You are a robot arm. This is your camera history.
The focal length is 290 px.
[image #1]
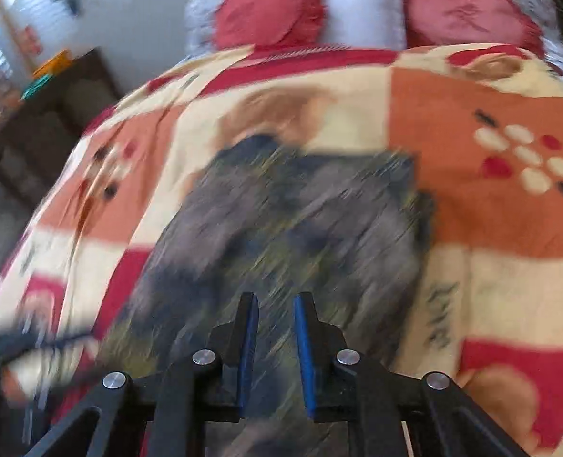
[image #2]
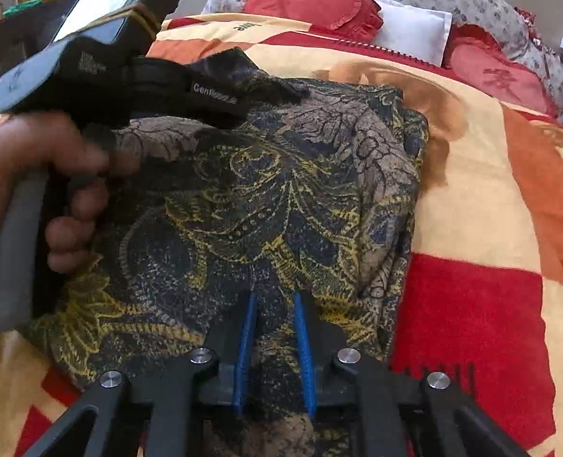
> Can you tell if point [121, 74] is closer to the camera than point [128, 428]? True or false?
False.
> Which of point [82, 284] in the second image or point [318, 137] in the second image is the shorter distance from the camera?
Point [82, 284] in the second image.
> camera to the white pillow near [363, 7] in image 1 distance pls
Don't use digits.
Twenty-three inches.
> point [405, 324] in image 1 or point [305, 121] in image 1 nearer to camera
Point [405, 324] in image 1.
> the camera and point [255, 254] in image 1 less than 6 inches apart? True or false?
False.
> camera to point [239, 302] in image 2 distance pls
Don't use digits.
Four inches.
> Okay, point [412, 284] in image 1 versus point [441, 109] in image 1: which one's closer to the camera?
Point [412, 284] in image 1.
